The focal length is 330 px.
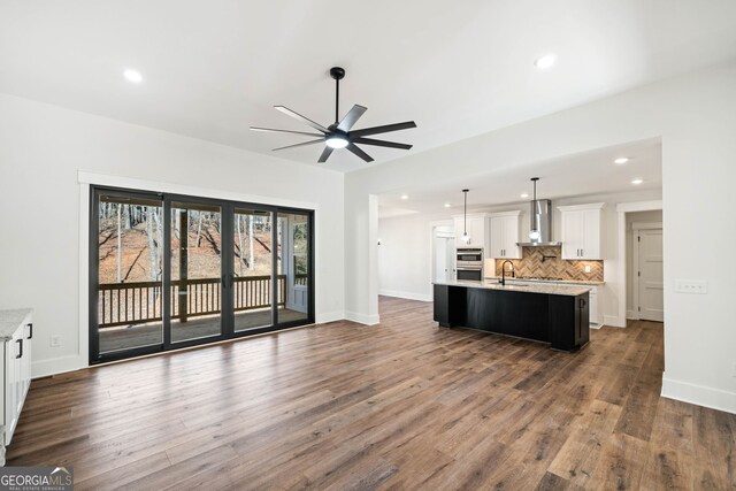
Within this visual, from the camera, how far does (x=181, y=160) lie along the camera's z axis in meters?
4.67

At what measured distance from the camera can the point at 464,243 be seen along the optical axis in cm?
852

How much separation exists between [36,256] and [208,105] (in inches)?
99.6

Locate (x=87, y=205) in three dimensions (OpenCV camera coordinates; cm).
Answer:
(-336, -48, 395)

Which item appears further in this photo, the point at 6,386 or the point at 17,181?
the point at 17,181

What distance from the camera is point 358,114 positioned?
2658 mm

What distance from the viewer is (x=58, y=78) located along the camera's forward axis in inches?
125

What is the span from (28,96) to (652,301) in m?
10.7

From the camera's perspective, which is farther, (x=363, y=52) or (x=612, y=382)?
(x=612, y=382)

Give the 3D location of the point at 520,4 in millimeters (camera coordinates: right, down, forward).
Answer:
(1011, -1603, 2184)

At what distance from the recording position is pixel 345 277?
268 inches

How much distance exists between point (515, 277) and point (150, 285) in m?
7.47

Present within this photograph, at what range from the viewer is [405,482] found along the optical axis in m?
1.97

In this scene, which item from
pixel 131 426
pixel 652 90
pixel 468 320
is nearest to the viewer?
pixel 131 426

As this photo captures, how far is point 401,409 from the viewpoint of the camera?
9.45 ft

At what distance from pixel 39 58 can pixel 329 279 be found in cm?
482

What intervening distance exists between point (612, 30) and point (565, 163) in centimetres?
209

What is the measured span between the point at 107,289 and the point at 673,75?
716 cm

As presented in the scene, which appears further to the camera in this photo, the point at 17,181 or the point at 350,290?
the point at 350,290

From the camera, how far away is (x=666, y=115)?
315cm

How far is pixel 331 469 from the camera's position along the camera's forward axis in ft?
6.87

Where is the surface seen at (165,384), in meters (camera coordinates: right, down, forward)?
(-2.13, 1.46, 3.45)

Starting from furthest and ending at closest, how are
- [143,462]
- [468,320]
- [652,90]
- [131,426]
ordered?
[468,320]
[652,90]
[131,426]
[143,462]
